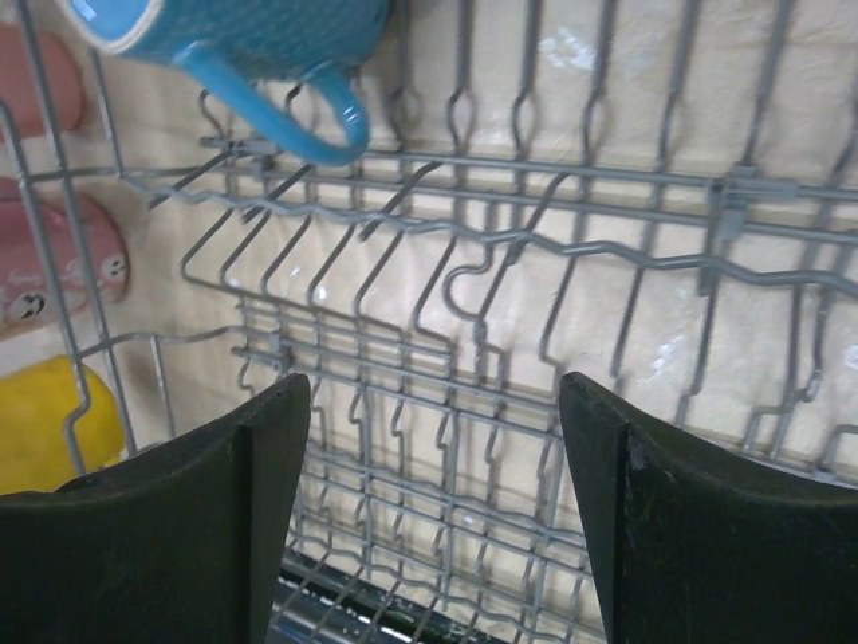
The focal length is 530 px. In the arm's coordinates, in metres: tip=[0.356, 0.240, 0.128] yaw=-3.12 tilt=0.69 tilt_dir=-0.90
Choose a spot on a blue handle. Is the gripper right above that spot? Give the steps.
Blue handle: at (201, 59)
Going straight down, the gripper lands at: (546, 282)
Error right in the image ~ -0.091 m
Error up in the image ~ 0.090 m
Image right, in the arm's axes = (cos(yaw), sin(yaw)) = (cos(-3.12), sin(-3.12)) = (-1.000, -0.022)
Image up, in the arm's axes = (-sin(yaw), cos(yaw)) = (0.022, -1.000)
Move = error right * image right + error up * image up = -0.091 * (-1.000, -0.022) + 0.090 * (0.022, -1.000) = (0.093, -0.088) m
New position = tip + move = (0.356, 0.240) + (0.093, -0.088) = (0.449, 0.152) m
Length of the move = sqrt(0.093**2 + (-0.088)**2) = 0.128 m
Lined up (within 0.02 m)? 0.128 >= 0.02, so no
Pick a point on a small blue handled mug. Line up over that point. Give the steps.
Small blue handled mug: at (231, 43)
Going straight down, the gripper lands at: (546, 282)
Error right in the image ~ -0.086 m
Error up in the image ~ 0.096 m
Image right, in the arm's axes = (cos(yaw), sin(yaw)) = (cos(-3.12), sin(-3.12)) = (-1.000, -0.022)
Image up, in the arm's axes = (-sin(yaw), cos(yaw)) = (0.022, -1.000)
Move = error right * image right + error up * image up = -0.086 * (-1.000, -0.022) + 0.096 * (0.022, -1.000) = (0.088, -0.094) m
New position = tip + move = (0.356, 0.240) + (0.088, -0.094) = (0.444, 0.146) m
Length of the move = sqrt(0.088**2 + (-0.094)**2) = 0.129 m
Lined up before moving (within 0.02 m)? 0.129 >= 0.02, so no
